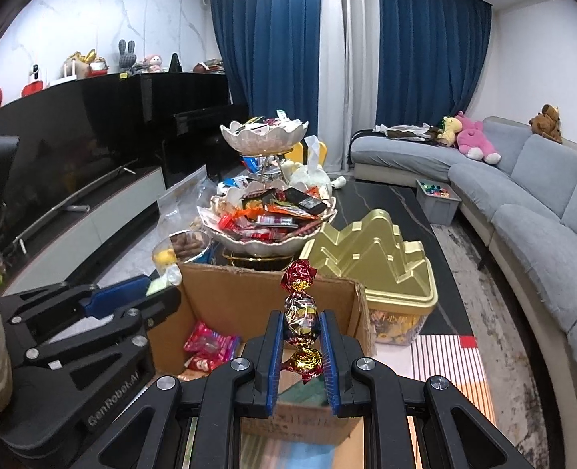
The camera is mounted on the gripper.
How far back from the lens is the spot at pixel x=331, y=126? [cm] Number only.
229
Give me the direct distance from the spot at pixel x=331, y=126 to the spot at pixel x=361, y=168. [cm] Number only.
82
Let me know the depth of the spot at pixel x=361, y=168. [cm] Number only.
174
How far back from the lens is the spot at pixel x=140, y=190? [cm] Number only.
136
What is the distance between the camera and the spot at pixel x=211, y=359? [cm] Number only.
29
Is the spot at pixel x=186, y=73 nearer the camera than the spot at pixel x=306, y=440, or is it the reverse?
spot at pixel x=306, y=440
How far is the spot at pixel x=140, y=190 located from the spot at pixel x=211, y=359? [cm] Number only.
143
